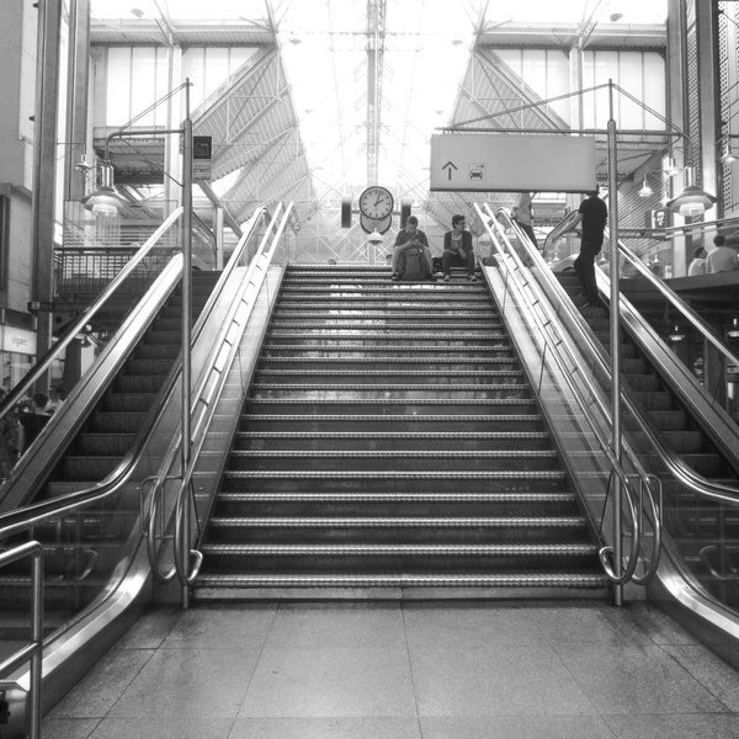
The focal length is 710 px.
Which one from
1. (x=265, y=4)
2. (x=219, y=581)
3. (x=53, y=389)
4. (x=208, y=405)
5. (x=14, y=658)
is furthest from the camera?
(x=265, y=4)

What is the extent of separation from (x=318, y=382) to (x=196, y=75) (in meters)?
16.8

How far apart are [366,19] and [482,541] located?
1891 centimetres

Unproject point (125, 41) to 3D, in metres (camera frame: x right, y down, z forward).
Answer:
(-6.89, -9.25, 20.08)

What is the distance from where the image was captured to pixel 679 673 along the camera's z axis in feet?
11.2

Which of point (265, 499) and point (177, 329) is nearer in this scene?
point (265, 499)

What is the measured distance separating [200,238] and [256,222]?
2.92 meters

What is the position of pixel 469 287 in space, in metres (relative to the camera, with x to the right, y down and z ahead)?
(1.30, -1.06, 9.25)

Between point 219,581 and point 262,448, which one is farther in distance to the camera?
point 262,448

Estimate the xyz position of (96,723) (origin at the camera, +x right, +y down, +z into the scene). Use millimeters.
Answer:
(-1130, 1466, 2951)

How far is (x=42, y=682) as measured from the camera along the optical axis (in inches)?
116

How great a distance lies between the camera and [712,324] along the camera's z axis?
35.9 ft

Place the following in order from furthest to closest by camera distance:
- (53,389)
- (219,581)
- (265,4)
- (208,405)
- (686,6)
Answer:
(265,4) → (686,6) → (53,389) → (208,405) → (219,581)

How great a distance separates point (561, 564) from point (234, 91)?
19.3 metres

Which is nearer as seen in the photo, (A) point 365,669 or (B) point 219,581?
(A) point 365,669

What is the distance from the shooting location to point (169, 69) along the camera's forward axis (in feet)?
66.0

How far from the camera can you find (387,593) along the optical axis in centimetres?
444

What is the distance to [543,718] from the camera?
118 inches

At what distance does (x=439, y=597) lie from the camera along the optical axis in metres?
4.43

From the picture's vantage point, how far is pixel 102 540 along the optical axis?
3.83 metres

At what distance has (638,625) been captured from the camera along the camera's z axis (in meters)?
4.04

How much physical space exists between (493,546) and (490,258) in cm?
591

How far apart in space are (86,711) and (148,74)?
67.5 feet
